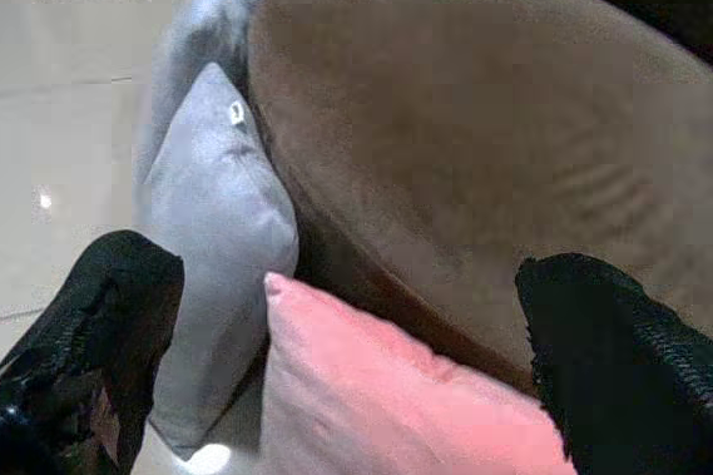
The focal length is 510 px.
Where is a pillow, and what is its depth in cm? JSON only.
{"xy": [213, 204], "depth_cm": 43.8}
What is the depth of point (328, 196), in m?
0.433
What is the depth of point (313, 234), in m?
0.459
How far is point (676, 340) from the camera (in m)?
0.066
